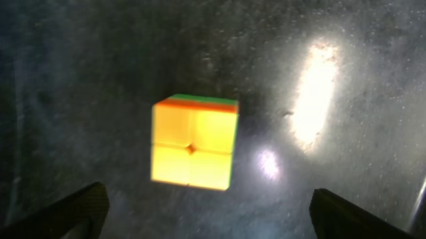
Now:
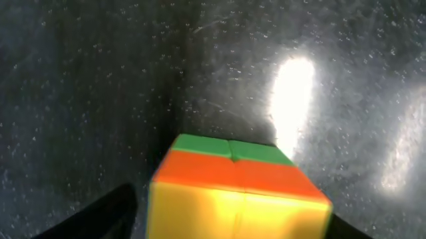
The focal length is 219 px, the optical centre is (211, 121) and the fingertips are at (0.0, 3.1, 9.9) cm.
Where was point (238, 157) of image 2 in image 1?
[204, 101]
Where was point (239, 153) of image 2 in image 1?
[207, 100]
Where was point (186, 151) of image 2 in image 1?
[176, 98]
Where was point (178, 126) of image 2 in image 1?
[174, 87]
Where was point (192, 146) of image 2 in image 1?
[181, 97]
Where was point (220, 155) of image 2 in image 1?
[195, 100]
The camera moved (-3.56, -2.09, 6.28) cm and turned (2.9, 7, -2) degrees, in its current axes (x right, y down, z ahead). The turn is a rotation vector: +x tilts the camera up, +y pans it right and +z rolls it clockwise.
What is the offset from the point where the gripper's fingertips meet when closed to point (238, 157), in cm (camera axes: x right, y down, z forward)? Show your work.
In image 1: (204, 101)
Lens distortion: small
Corrected for the turn = (204, 101) rotated by (-2.9, -7, 2) degrees = (178, 111)
Parallax in x = 178 - 238 = -60 px
Pixels from centre = 178 - 211 = -33 px
Depth = (focal length * move right - pixels from centre * move ahead) / parallax = (219 * (-3.56) - (-33) * 6.28) / (-60) = (-779.64 - (-207.24)) / (-60) = -572.4 / (-60) = 9.5 cm
Right of the camera = (x - centre x) * depth / focal length = (238 - 211) * 9.5 / 219 = 1.2 cm
Down from the camera = (y - centre y) * depth / focal length = (157 - 121) * 9.5 / 219 = 1.6 cm
From the fingertips = (right, down, depth) - fingertips = (1.2, 1.6, 9.5) - (0.0, 3.1, 9.9) = (1.2, -1.5, -0.4) cm
Between the fingers? maybe
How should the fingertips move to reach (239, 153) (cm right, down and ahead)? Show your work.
In image 1: (207, 100)
Lens distortion: small
Corrected for the turn = (207, 100) rotated by (-2.9, -7, 2) degrees = (181, 110)
Parallax in x = 181 - 239 = -58 px
Pixels from centre = 181 - 211 = -30 px
Depth = (focal length * move right - pixels from centre * move ahead) / parallax = (219 * (-3.56) - (-30) * 6.28) / (-58) = (-779.64 - (-188.4)) / (-58) = -591.24 / (-58) = 10.2 cm
Right of the camera = (x - centre x) * depth / focal length = (239 - 211) * 10.2 / 219 = 1.3 cm
Down from the camera = (y - centre y) * depth / focal length = (153 - 121) * 10.2 / 219 = 1.5 cm
From the fingertips = (right, down, depth) - fingertips = (1.3, 1.5, 10.2) - (0.0, 3.1, 9.9) = (1.3, -1.6, 0.3) cm
Between the fingers? maybe
